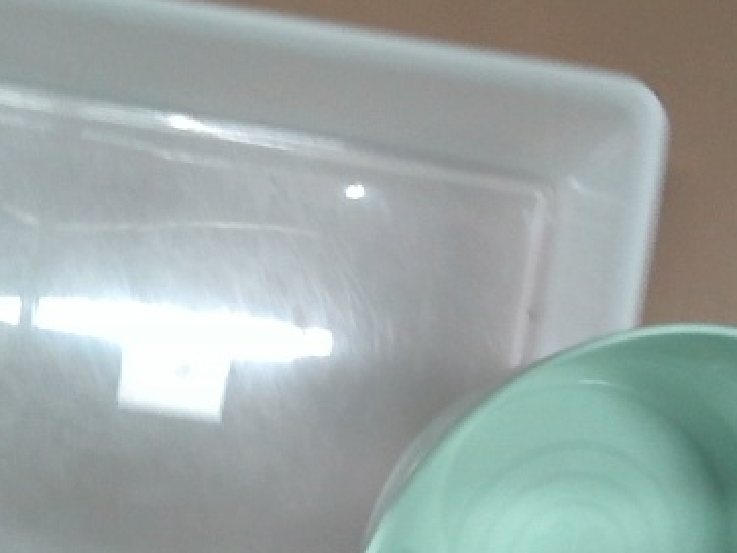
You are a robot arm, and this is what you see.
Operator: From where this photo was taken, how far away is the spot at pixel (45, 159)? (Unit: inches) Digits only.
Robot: 14.0
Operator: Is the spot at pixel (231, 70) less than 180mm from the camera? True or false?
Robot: false
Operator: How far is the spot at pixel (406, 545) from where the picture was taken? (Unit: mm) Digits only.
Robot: 178
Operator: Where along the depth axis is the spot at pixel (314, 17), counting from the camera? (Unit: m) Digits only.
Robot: 0.364
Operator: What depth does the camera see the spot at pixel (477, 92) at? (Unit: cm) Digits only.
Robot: 27.8
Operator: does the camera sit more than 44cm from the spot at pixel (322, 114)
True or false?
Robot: false
